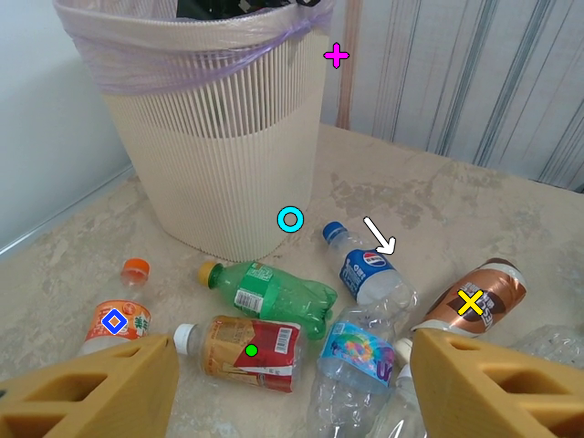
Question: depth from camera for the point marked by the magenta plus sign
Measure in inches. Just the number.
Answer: 29

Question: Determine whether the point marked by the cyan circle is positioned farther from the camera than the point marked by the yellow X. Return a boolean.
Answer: true

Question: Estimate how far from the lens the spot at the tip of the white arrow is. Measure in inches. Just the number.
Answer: 19

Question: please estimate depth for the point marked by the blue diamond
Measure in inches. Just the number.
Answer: 14

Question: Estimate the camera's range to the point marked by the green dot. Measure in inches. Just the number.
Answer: 13

